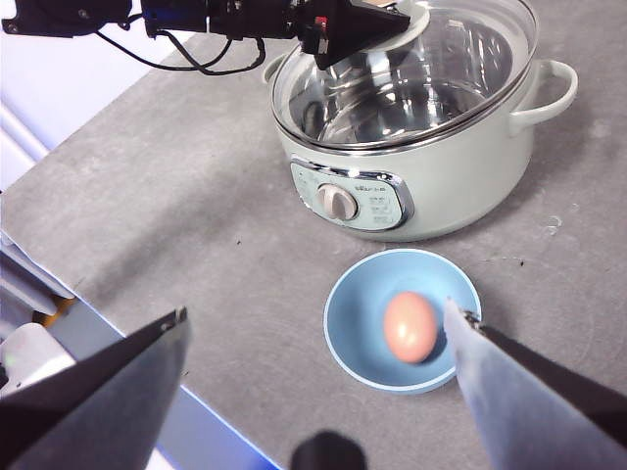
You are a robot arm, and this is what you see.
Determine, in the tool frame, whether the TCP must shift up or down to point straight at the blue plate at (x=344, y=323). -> down
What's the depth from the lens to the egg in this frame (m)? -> 0.351
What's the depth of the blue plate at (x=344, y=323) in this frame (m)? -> 0.371
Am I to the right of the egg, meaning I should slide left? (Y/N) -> N
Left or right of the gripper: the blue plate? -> right
